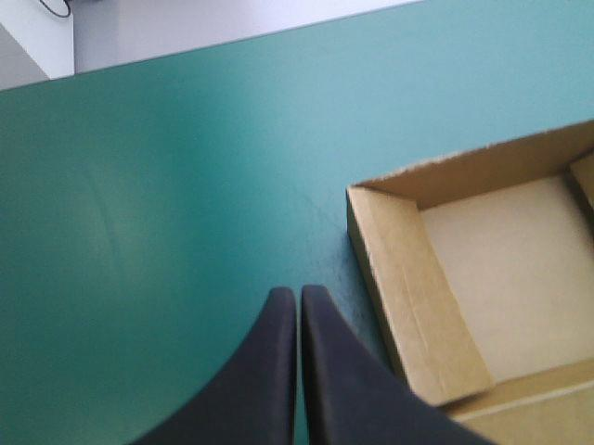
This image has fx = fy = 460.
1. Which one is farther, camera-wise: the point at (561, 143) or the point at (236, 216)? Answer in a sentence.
Of the point at (561, 143) and the point at (236, 216), the one with the larger depth is the point at (236, 216).
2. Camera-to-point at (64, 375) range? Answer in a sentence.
The point at (64, 375) has a depth from the camera of 43.5 centimeters.
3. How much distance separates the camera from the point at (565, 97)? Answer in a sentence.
Looking through the camera, the point at (565, 97) is about 48.9 centimeters away.
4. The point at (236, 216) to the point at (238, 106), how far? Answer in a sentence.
distance from the point at (236, 216) to the point at (238, 106) is roughly 13.6 centimeters
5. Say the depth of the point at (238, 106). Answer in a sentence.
From the lens, the point at (238, 106) is about 52.9 centimeters away.
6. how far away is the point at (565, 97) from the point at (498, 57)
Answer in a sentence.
The estimated distance from the point at (565, 97) to the point at (498, 57) is 8.2 centimeters.
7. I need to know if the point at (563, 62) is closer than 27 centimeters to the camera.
No
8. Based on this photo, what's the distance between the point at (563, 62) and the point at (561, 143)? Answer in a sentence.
A straight line from the point at (563, 62) to the point at (561, 143) would be 17.8 centimeters long.
